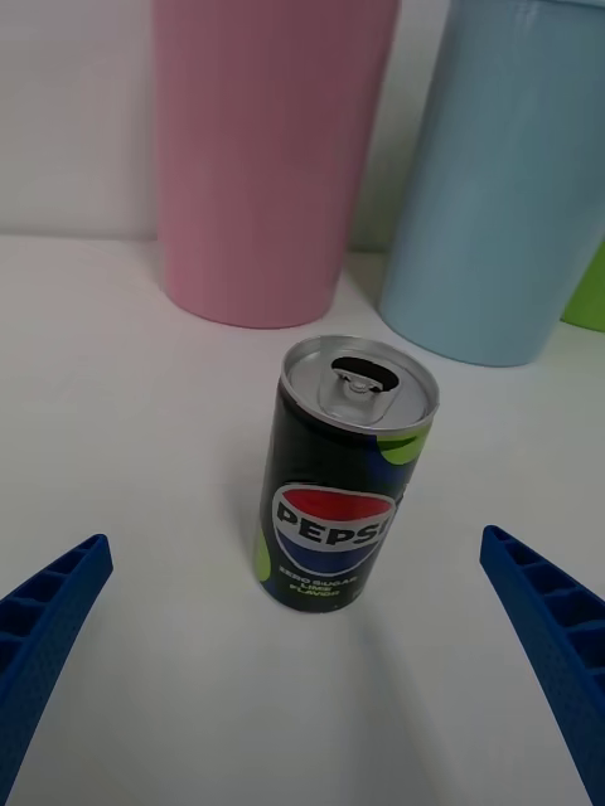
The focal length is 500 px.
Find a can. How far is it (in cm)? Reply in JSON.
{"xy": [352, 481], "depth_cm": 15.3}
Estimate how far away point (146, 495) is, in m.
0.242
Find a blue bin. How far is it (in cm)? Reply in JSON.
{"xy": [502, 189], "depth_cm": 31.4}
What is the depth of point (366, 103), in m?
0.311
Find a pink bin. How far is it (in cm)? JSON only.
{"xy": [267, 151], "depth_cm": 30.6}
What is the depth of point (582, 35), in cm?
25.9
